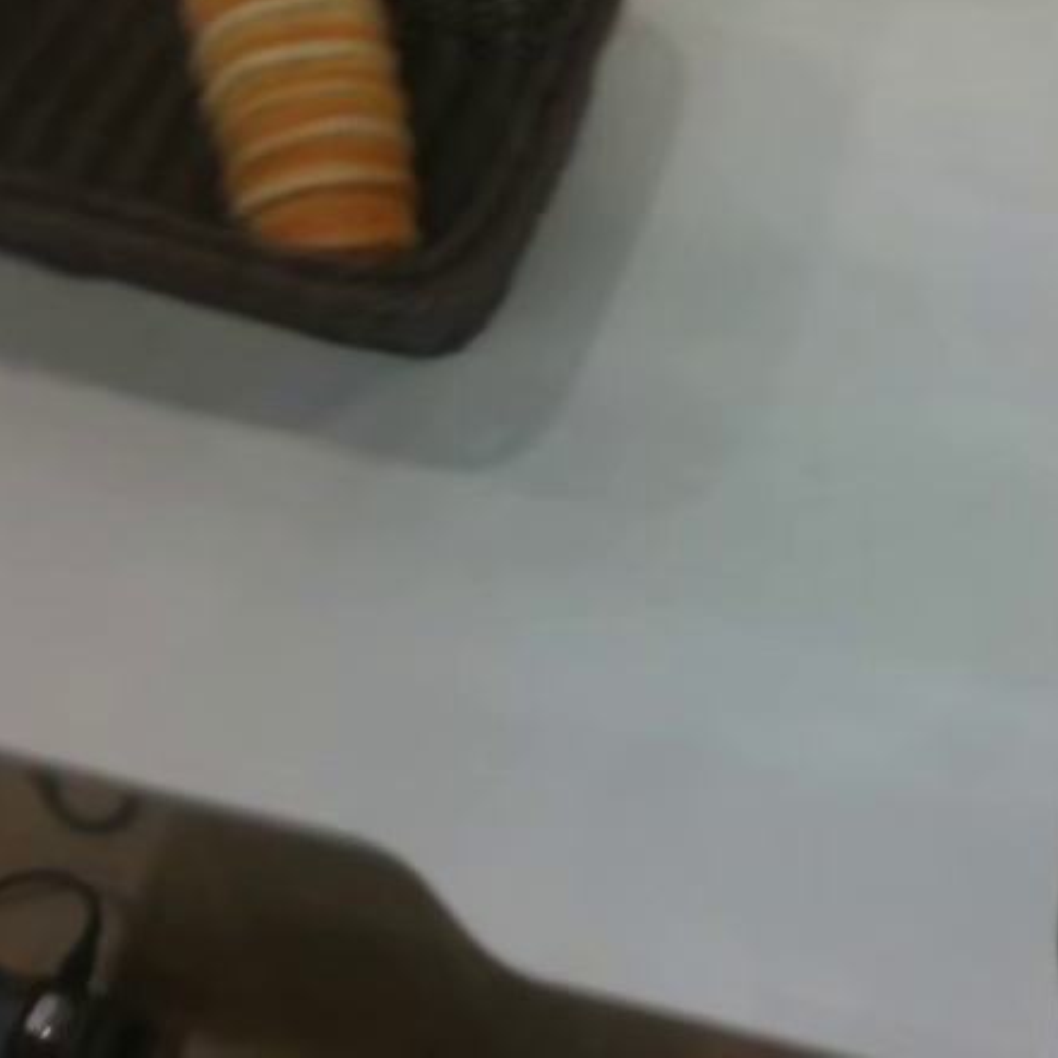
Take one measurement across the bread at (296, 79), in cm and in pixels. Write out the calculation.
True size ≈ 6.3 cm
Edge pixels: (203, 98), (396, 60)
Size in pixels = √((396 − 203)² + (98 − 60)²) = 197 px
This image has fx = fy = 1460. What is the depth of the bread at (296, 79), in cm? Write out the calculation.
Distance from the camera = focal length × true size ÷ size in pixels = 1460 × 6.3 ÷ 197 = 46.7 cm
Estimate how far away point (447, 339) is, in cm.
46.3
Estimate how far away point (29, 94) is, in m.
0.526
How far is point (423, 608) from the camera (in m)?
0.449
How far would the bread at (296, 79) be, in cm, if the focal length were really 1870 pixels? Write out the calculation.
Distance from the camera = focal length × true size ÷ size in pixels = 1870 × 6.3 ÷ 197 = 59.8 cm
